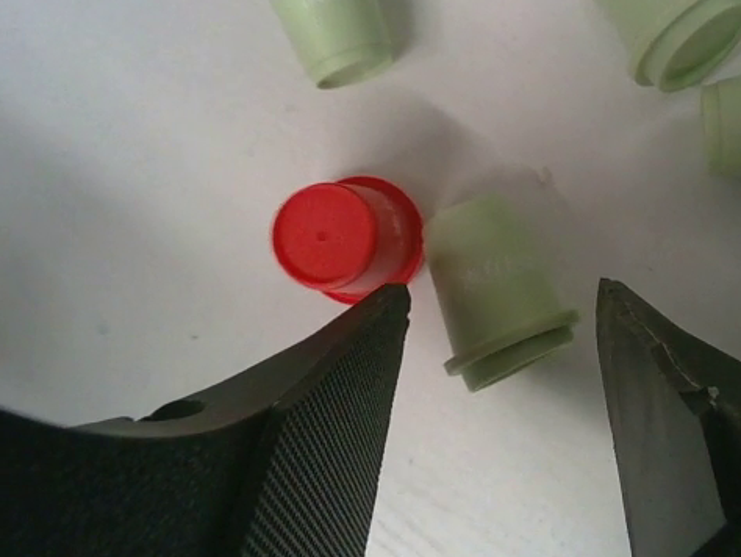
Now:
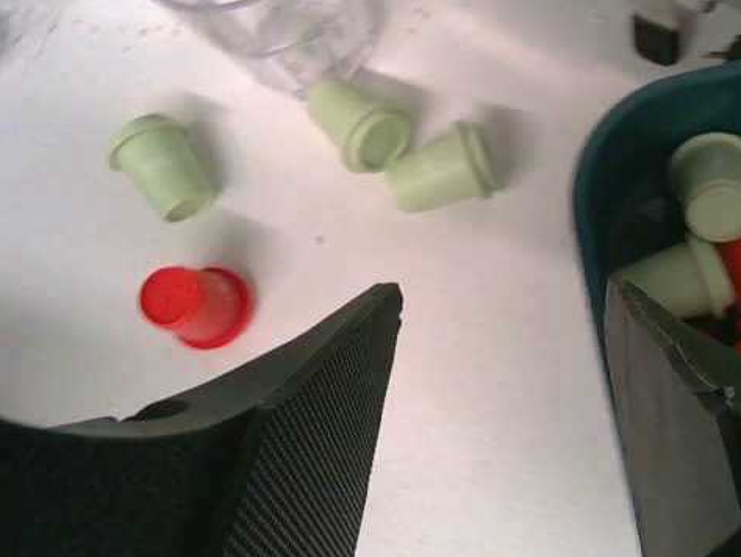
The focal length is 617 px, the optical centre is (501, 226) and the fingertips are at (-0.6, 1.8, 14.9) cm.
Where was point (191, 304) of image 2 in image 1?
[356, 257]
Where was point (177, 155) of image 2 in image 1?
out of view
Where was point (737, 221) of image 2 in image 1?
out of view
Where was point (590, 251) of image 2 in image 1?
out of view
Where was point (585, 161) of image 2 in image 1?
out of view
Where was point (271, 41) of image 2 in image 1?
out of view
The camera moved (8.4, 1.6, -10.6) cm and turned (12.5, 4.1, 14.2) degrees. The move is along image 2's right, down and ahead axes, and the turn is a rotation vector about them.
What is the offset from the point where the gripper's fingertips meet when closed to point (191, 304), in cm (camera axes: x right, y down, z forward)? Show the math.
Match in image 1: (356, 257)
Lens distortion: small
Corrected for the turn = (356, 257) rotated by (-12.5, -4.1, -14.2) degrees = (332, 440)
Parallax in x = 332 - 191 = 141 px
Pixels from centre = 332 - 501 = -169 px
Depth = (focal length · move right - pixels from centre · move ahead) / parallax = (617 · 8.4 - (-169) · (-10.6)) / 141 = (5182.8 - 1791.4) / 141 = 3391.4 / 141 = 24.1 cm
Right of the camera ≈ -12.3 cm
Down from the camera ≈ 3.1 cm
From the fingertips = (right, down, depth) - fingertips = (-12.3, 3.1, 24.1) - (-0.6, 1.8, 14.9) = (-11.7, 1.3, 9.2) cm
Between the fingers? no
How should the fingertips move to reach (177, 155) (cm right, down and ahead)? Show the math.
Match in image 1: out of view, so can't triangulate
Estimated depth ≈ 27.4 cm
Right of the camera ≈ -14.6 cm
Down from the camera ≈ -3.2 cm
From the fingertips = (right, down, depth) - fingertips = (-14.6, -3.2, 27.4) - (-0.6, 1.8, 14.9) = (-14.0, -5.0, 12.5) cm
Between the fingers? no
